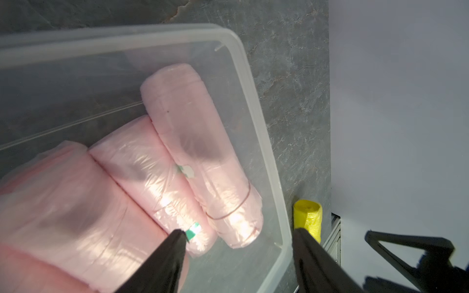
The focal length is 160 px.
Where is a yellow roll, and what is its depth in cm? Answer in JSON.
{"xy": [306, 209], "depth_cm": 32.3}
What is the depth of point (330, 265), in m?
0.066
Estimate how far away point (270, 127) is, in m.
0.267
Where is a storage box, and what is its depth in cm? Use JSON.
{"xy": [72, 75], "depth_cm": 11.9}
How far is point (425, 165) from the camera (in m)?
0.351
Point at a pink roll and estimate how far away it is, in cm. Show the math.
Location: (178, 102)
Edge pixels: (161, 69), (248, 244)
Size in the image = √((248 − 161)² + (244 − 69)²) = 195 px
Real size ≈ 14.3 cm
Distance from the camera = focal length × real size ÷ size in the image = 160 × 14.3 ÷ 195 = 11.7 cm
